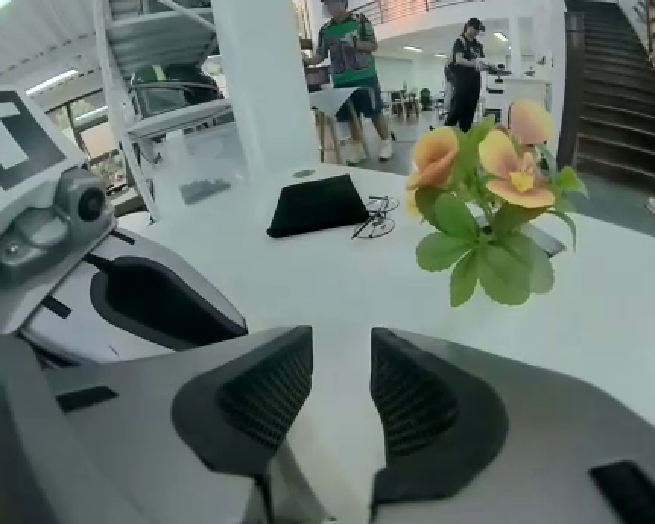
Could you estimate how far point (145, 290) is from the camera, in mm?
Estimated at 117 millimeters.
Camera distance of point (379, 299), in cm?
Somewhere near 20.6 centimeters.
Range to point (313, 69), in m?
That's 1.360 meters.
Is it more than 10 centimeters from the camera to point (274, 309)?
yes
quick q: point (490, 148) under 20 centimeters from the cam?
yes
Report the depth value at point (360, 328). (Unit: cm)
I'd estimate 18.7 centimeters.
